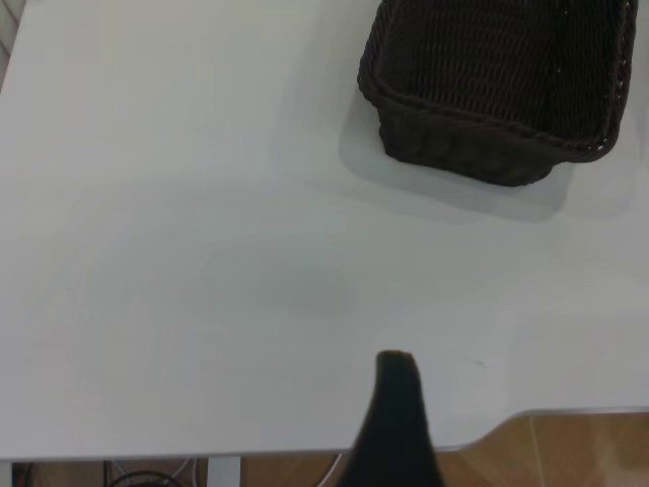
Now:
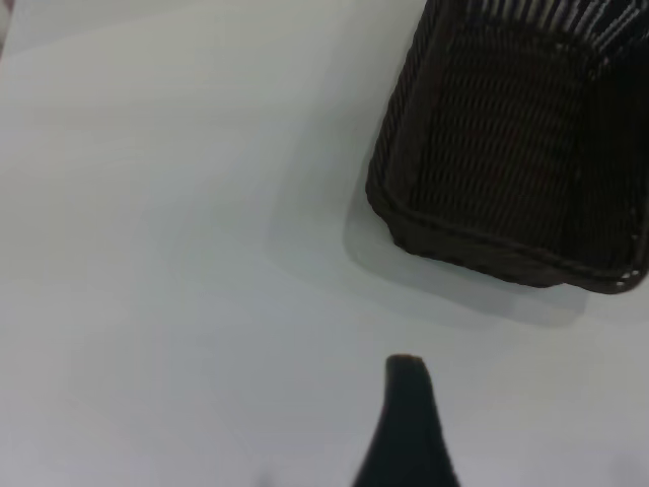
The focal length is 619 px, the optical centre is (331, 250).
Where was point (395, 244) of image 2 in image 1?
[386, 152]
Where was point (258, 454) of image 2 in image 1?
[261, 330]
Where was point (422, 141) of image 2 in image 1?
[408, 65]
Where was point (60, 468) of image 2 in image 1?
[76, 344]
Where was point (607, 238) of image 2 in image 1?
[578, 130]
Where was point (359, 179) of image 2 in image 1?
[351, 100]
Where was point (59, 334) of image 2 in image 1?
[75, 230]
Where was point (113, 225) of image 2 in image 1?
[124, 139]
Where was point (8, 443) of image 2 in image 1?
[26, 324]
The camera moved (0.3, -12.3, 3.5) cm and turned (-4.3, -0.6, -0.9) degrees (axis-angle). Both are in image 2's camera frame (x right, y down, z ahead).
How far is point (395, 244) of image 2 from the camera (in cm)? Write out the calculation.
Match in image 1: (386, 152)
Lens distortion: small
With the camera's turn undone = (386, 152) rotated by (4.3, 0.6, 0.9) degrees = (395, 105)
Shift in y = 105 - 244 = -139 px
Pixels from centre = 105 - 250 = -145 px
Depth = (focal length · move down - pixels from centre · move ahead) / shift = (619 · (-12.3) - (-145) · 3.5) / (-139) = (-7613.7 - (-507.5)) / (-139) = -7106.2 / (-139) = 51.1 cm
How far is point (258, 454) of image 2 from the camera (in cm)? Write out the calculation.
Match in image 1: (261, 330)
Lens distortion: small
With the camera's turn undone = (261, 330) rotated by (4.3, 0.6, 0.9) degrees = (267, 282)
Shift in y = 282 - 454 = -172 px
Pixels from centre = 282 - 250 = 32 px
Depth = (focal length · move down - pixels from centre · move ahead) / shift = (619 · (-12.3) - 32 · 3.5) / (-172) = (-7613.7 - 112) / (-172) = -7725.7 / (-172) = 44.9 cm
